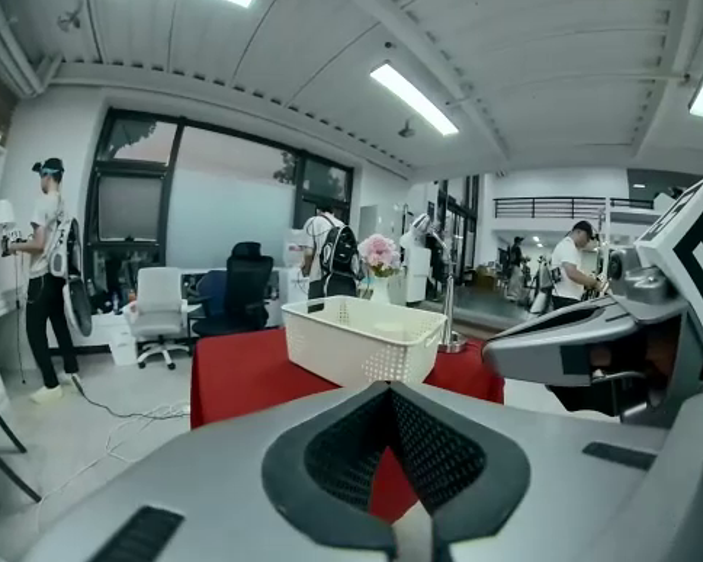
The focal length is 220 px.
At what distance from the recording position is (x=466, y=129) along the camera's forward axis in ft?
7.520

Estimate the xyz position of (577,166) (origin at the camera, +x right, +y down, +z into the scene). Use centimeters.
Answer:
(294.7, -154.7, 179.1)

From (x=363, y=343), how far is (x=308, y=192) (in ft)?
10.479

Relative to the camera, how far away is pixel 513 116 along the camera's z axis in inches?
69.06

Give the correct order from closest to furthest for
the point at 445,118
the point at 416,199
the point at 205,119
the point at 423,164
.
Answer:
the point at 445,118 → the point at 205,119 → the point at 423,164 → the point at 416,199

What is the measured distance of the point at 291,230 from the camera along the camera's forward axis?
2601mm

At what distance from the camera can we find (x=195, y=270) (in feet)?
7.951

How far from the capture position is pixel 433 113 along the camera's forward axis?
1.703m

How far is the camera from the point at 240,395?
39.4cm

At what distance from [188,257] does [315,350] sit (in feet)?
8.862

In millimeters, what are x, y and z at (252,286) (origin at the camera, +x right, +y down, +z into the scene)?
(-924, 56, 1998)

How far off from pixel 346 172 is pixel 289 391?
3.728m

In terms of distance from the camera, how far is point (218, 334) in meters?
1.587

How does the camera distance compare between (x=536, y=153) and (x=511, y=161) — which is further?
(x=511, y=161)

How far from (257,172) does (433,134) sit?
98.02 inches

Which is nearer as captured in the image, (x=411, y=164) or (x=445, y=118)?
(x=445, y=118)

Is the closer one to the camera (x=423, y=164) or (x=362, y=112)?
(x=362, y=112)

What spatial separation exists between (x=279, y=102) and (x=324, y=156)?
1.068 meters

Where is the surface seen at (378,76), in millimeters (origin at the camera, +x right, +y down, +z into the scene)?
(155, -1618, 1339)

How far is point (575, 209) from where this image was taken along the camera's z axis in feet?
12.444

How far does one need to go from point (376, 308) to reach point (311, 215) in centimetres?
289.6

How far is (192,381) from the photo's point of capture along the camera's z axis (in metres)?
0.605

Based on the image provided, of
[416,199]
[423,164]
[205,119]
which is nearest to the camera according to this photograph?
[205,119]
